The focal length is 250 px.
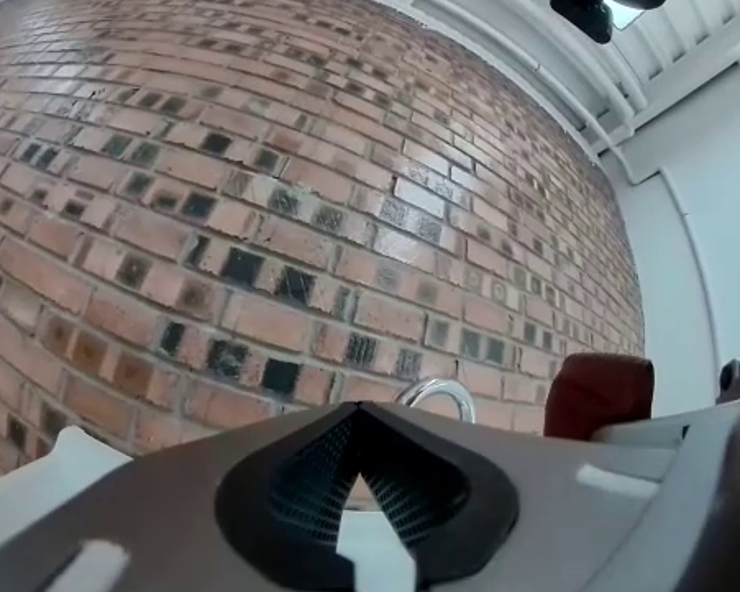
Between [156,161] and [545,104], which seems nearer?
[156,161]

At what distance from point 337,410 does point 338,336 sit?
24.2cm

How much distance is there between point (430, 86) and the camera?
1.897 ft

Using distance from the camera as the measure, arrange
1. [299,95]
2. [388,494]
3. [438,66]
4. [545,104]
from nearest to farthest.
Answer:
[388,494] → [299,95] → [438,66] → [545,104]

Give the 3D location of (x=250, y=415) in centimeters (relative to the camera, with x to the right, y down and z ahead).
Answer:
(-14.8, 15.2, 27.4)

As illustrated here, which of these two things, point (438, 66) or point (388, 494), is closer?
point (388, 494)

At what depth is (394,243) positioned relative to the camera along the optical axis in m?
0.41

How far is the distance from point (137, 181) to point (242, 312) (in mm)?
270

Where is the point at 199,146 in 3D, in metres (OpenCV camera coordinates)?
(-0.272, -0.241, 0.308)

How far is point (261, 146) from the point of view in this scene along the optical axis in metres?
0.35

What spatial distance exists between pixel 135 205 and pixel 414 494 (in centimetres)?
44.5

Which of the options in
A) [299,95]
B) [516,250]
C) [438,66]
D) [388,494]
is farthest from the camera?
[438,66]

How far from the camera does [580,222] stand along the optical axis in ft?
2.48

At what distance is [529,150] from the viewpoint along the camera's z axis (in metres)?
0.72

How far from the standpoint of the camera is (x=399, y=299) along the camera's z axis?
0.39 metres

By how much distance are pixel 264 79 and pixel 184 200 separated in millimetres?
325

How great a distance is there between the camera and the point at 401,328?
0.38 meters

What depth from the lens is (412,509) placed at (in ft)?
0.25

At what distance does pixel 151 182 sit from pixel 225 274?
0.20 metres

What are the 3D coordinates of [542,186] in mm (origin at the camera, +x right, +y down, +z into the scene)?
(564, -351, 681)

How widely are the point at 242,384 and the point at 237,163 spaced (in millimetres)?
330

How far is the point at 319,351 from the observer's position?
0.32 m

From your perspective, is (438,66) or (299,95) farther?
(438,66)
